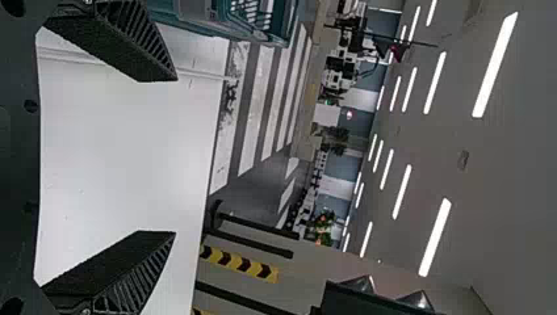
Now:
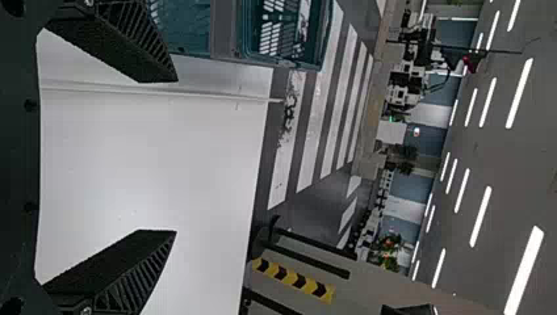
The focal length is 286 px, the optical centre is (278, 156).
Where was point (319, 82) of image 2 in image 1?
[261, 62]
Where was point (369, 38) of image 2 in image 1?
[308, 21]
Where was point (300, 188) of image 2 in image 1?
[241, 171]
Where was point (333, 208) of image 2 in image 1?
[272, 189]
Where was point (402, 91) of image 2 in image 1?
[337, 75]
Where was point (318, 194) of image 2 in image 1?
[259, 177]
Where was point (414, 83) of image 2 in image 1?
[347, 68]
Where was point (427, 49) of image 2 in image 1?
[359, 36]
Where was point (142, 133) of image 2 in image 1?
[72, 115]
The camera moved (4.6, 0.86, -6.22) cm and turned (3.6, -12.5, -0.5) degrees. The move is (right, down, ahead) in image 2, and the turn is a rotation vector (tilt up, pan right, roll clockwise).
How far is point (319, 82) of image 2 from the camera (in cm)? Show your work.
Match in image 1: (261, 62)
Lens distortion: small
With the camera's turn undone = (261, 62) rotated by (-3.6, 12.5, 0.5) degrees = (324, 81)
Parallax in x = 324 − 319 = 5 px, too small to triangulate
Depth by eye ≈ 331.5 cm
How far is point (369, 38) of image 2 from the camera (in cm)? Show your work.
Match in image 1: (308, 21)
Lens distortion: small
With the camera's turn undone = (308, 21) rotated by (-3.6, 12.5, 0.5) degrees = (373, 37)
Parallax in x = 373 − 369 = 4 px, too small to triangulate
Depth by eye ≈ 521.3 cm
